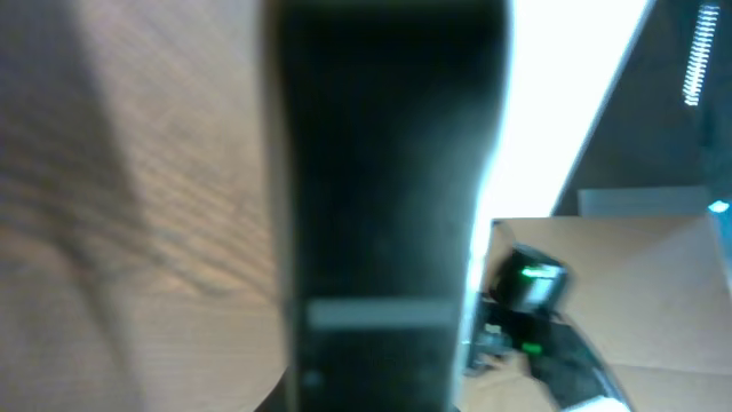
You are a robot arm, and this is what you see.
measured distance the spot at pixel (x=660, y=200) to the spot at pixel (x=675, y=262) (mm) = 180
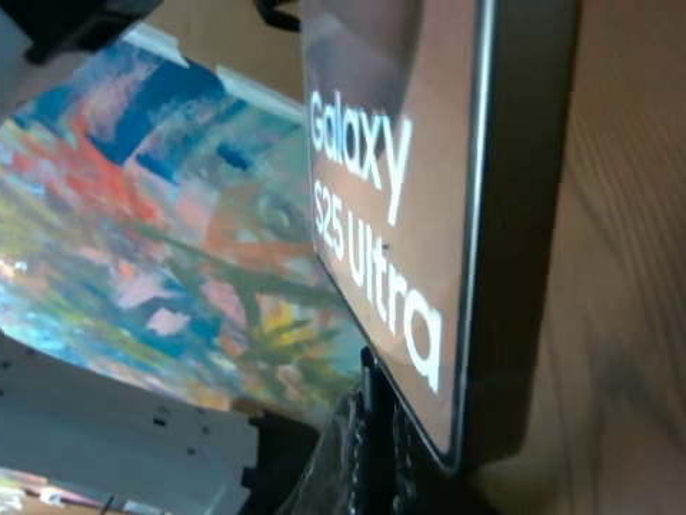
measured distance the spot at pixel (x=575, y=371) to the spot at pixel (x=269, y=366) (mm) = 1144
